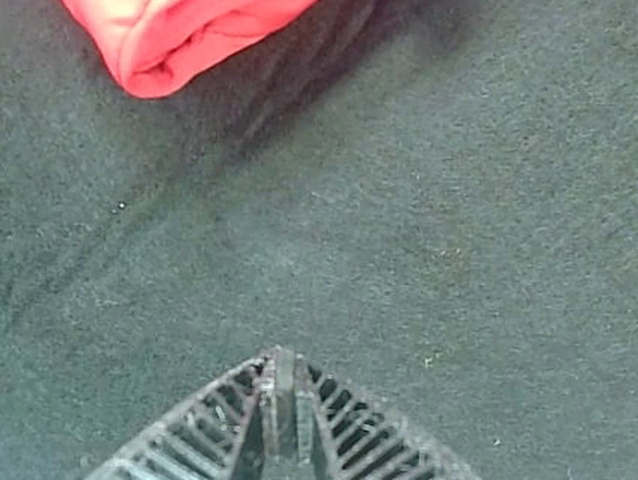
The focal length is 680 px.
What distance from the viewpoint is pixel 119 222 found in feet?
0.600

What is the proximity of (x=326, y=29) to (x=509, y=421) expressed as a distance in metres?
0.106

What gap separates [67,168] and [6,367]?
57 mm

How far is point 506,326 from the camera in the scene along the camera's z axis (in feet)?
0.528

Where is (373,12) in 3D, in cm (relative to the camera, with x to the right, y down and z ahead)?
(1.4, -5.6, 17.3)

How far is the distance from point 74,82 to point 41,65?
11 millimetres

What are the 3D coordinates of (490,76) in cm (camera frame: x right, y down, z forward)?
(4.1, -3.9, 16.6)

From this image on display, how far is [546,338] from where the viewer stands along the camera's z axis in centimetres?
15.9

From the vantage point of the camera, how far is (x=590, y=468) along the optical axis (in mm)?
154

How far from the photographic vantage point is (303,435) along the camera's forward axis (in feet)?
0.391

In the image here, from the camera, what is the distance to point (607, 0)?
16.1cm

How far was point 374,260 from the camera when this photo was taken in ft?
0.554

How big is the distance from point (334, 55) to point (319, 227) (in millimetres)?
44

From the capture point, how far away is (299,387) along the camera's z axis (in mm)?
120

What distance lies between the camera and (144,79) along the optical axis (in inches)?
6.00

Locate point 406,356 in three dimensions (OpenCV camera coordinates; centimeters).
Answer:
(2.1, 2.8, 16.5)

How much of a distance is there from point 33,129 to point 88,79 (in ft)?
0.068
